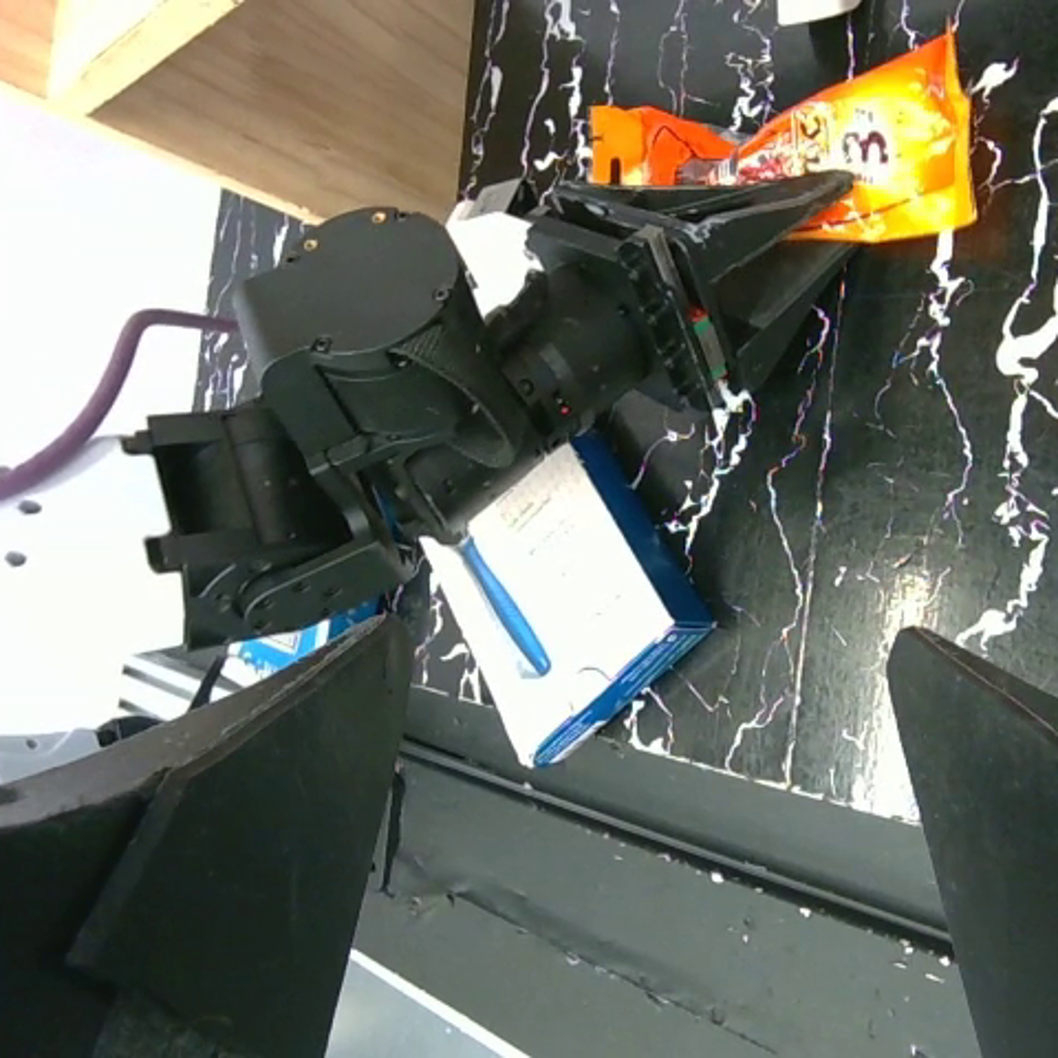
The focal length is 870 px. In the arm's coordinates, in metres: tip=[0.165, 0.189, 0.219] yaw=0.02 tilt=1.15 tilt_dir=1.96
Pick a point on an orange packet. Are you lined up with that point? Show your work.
Orange packet: pixel (889, 126)
Where the gripper would land if lowered vertically: (1012, 657)
Error right in the picture ≈ -0.019 m
Error up in the picture ≈ 0.195 m
Picture right, in the arm's axes = (cos(yaw), sin(yaw)) = (cos(0.02), sin(0.02)) = (1.000, 0.020)
Picture up, in the arm's axes = (-sin(yaw), cos(yaw)) = (-0.020, 1.000)
Move = error right × picture right + error up × picture up = -0.019 × (1.000, 0.020) + 0.195 × (-0.020, 1.000) = (-0.023, 0.195) m
Target = tip + move = (0.165, 0.189) + (-0.023, 0.195) = (0.142, 0.384) m
Distance to move = √((-0.023)² + 0.195²) = 0.196 m
Lined up (within 0.02 m)? 0.196 ≥ 0.02, so no
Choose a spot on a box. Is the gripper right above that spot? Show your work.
Box: pixel (613, 611)
Where the gripper would land if lowered vertically: (1012, 657)
Error right in the picture ≈ -0.155 m
Error up in the picture ≈ 0.022 m
Picture right, in the arm's axes = (cos(yaw), sin(yaw)) = (cos(0.02), sin(0.02)) = (1.000, 0.020)
Picture up, in the arm's axes = (-sin(yaw), cos(yaw)) = (-0.020, 1.000)
Move = error right × picture right + error up × picture up = -0.155 × (1.000, 0.020) + 0.022 × (-0.020, 1.000) = (-0.155, 0.019) m
Target = tip + move = (0.165, 0.189) + (-0.155, 0.019) = (0.010, 0.208) m
Distance to move = √((-0.155)² + 0.019²) = 0.156 m
Lined up (within 0.02 m)? 0.156 ≥ 0.02, so no
